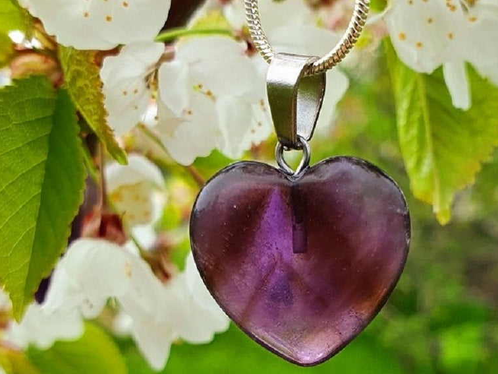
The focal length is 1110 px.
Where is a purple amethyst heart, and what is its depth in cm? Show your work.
Location: (301, 251)
Endpoints: (192, 251), (408, 249)
Size in the image = √((408 − 192)² + (251 − 249)²) = 216 px
Physical size ≈ 2.1 cm
Depth = focal length × physical size ÷ size in the image = 1110 × 2.1 ÷ 216 = 10.8 cm
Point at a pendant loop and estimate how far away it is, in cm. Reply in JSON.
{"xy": [294, 98], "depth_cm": 10.5}
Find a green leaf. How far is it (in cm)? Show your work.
Location: (22, 185)
Endpoints: (14, 313), (33, 76)
Size in the image = √((33 − 14)² + (313 − 76)²) = 238 px
Physical size ≈ 2.2 cm
Depth = focal length × physical size ÷ size in the image = 1110 × 2.2 ÷ 238 = 10.3 cm
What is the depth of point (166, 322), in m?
0.127
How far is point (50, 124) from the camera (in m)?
0.106
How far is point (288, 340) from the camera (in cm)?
10.8
